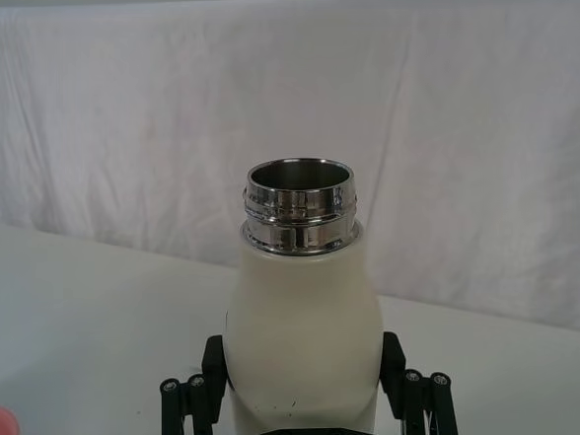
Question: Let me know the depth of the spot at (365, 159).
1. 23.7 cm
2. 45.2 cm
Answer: 2.

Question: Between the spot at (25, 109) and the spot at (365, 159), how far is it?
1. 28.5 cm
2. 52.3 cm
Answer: 2.

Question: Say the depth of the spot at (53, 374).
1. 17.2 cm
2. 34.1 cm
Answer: 2.

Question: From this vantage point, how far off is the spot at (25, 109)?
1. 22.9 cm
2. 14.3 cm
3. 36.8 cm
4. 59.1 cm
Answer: 4.

